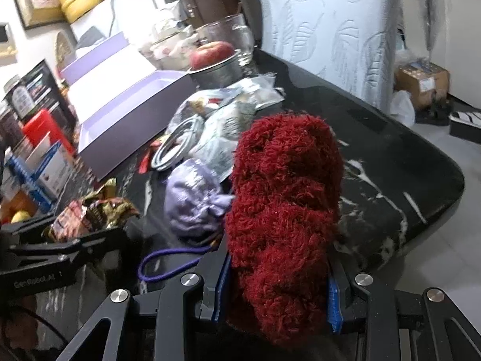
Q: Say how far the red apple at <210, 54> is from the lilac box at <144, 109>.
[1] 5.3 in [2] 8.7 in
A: 1
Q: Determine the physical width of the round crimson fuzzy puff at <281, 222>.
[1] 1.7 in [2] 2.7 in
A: 1
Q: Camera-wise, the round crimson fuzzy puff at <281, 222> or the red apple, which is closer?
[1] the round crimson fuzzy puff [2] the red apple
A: 1
